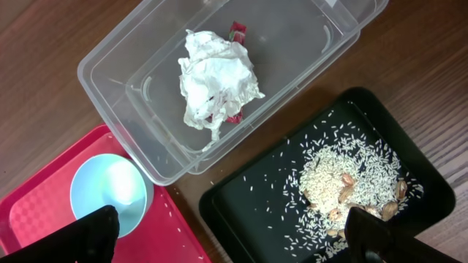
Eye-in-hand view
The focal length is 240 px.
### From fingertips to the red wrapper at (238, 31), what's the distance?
around 284 mm

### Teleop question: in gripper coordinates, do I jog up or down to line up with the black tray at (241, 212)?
down

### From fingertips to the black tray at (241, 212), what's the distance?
around 268 mm

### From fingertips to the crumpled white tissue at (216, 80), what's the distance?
around 241 mm

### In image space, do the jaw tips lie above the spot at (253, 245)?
yes

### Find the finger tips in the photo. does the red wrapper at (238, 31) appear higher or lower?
higher

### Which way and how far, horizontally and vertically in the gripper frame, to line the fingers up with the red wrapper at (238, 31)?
right: 6 mm and up: 61 mm

